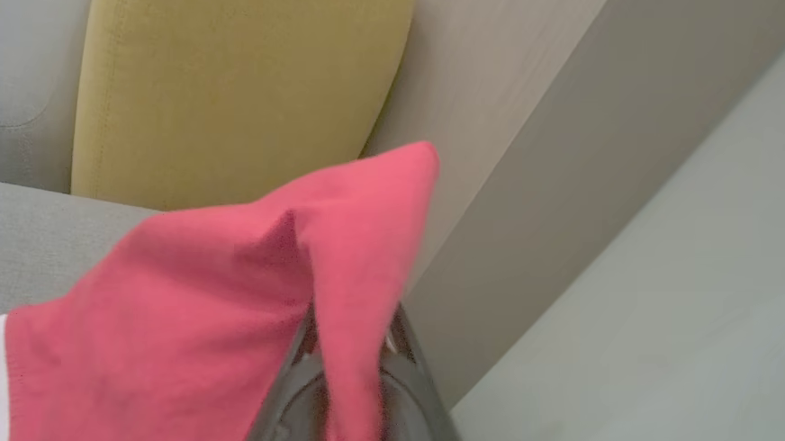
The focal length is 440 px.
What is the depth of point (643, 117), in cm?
40.9
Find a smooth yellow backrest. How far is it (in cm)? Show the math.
Pixel: (251, 12)
Opposite edges: (84, 56), (400, 56)
Apparent size = 400 - 84 = 316 px
Actual size ≈ 31.5 cm
Depth = focal length × actual size / apparent size = 440 × 31.5 / 316 = 43.9 cm
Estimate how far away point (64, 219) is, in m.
0.351
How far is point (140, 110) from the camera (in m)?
0.429
